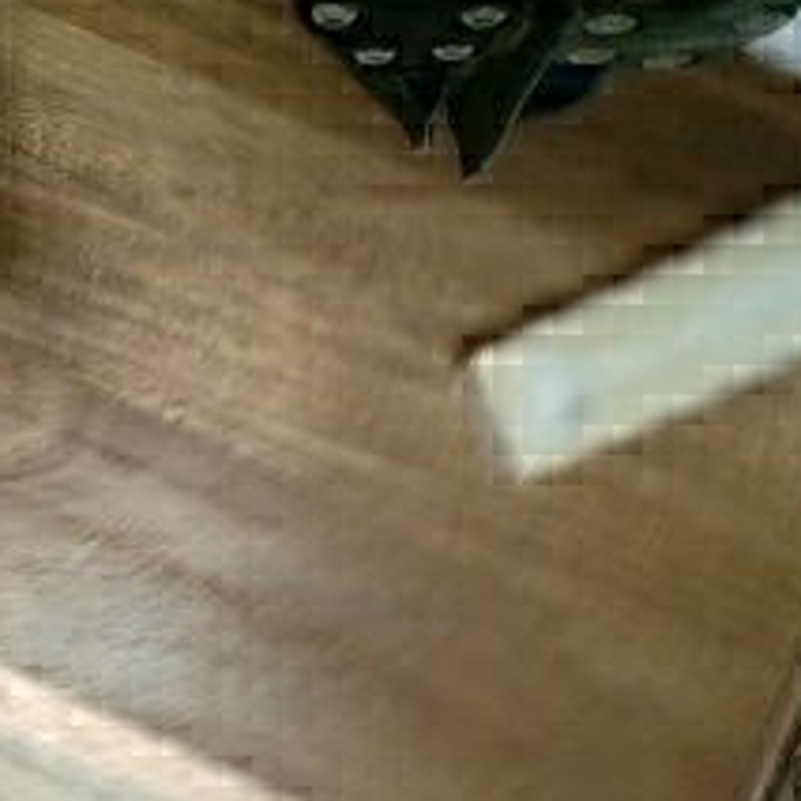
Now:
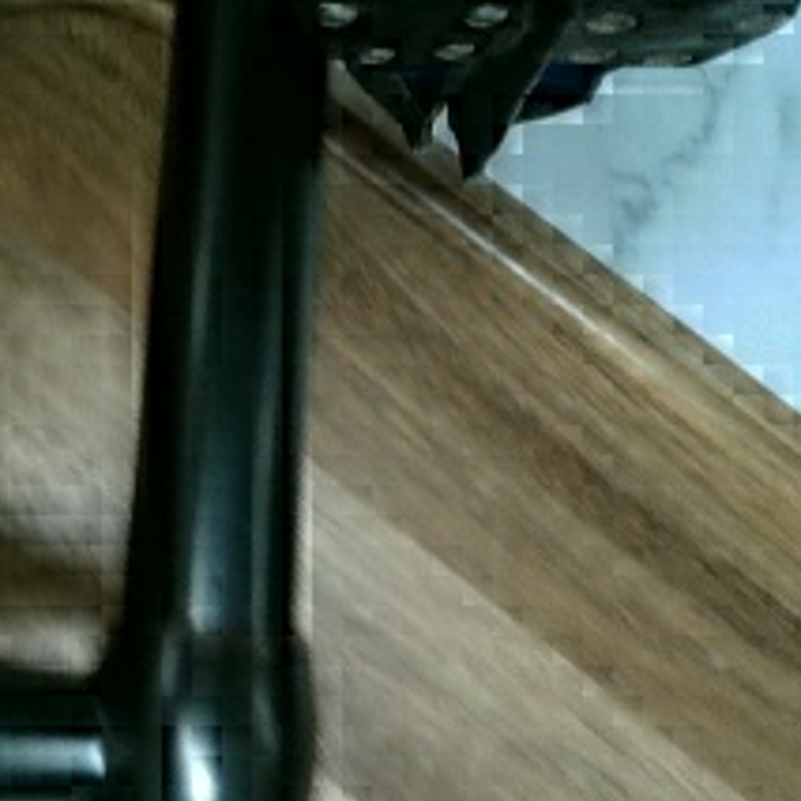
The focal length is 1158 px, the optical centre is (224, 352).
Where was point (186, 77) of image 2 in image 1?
out of view
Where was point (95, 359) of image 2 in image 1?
out of view
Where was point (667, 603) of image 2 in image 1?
[265, 31]
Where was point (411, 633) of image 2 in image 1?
[95, 90]
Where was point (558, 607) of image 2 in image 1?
[190, 51]
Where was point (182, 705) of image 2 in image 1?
out of view
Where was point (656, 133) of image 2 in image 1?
out of view
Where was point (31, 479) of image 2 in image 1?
out of view
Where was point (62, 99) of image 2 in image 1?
out of view
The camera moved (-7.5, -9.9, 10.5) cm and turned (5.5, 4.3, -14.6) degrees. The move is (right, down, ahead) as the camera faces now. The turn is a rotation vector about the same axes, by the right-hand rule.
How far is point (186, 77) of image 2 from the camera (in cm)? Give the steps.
Match in image 1: out of view, so can't triangulate
Depth by eye ≈ 14.8 cm
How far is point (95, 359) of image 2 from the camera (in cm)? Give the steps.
Match in image 1: out of view, so can't triangulate
Depth by eye ≈ 20.5 cm
